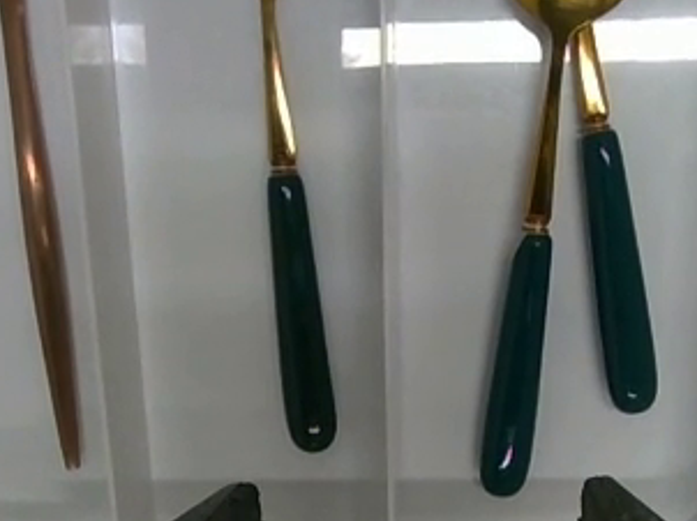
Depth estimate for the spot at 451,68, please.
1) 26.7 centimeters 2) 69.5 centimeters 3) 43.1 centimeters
1)

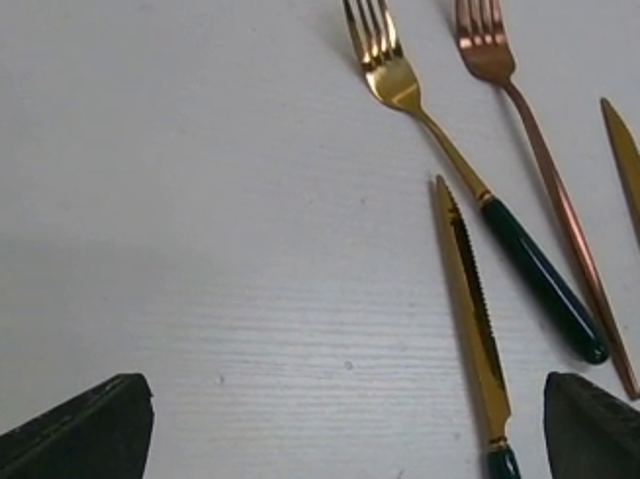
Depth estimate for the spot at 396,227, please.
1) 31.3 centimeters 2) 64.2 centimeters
1)

